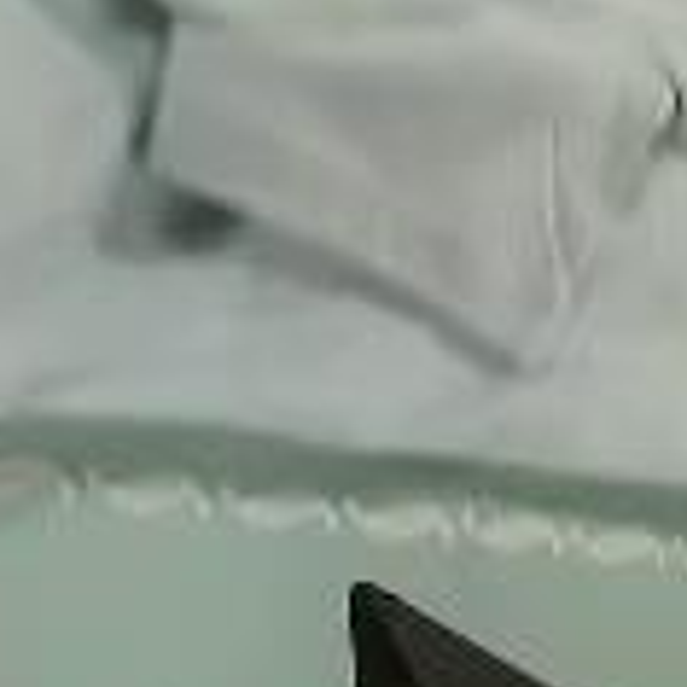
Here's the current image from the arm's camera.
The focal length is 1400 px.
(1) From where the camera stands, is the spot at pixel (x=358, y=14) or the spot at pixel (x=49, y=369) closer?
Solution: spot at pixel (x=49, y=369)
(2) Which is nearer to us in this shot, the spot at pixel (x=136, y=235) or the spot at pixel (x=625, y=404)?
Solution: spot at pixel (x=136, y=235)
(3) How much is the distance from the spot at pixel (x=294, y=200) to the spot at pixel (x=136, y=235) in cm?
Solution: 4.3
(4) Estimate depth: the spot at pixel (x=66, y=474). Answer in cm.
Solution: 31.1
